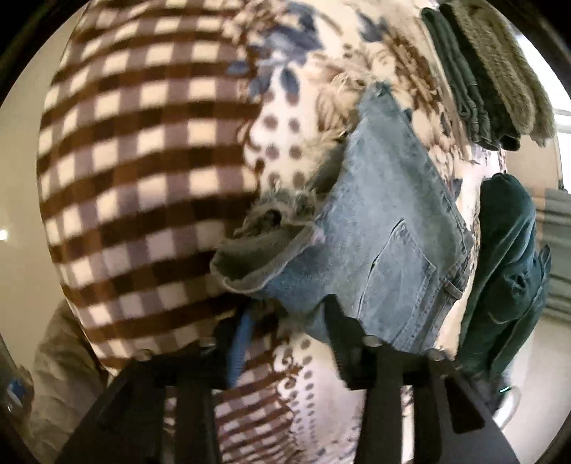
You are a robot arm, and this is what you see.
est. distance the surface at (333, 314) to the surface at (271, 72) ... 6 inches
camera range to the surface at (137, 188) ... 4 inches
the surface at (333, 314) depth ... 4 inches
nearest to cam (the surface at (179, 254)|the surface at (323, 389)) ... The surface at (179, 254)
front-most of the surface at (273, 354), the surface at (107, 164) ... The surface at (107, 164)
the surface at (271, 72) z distance from camera ... 4 inches
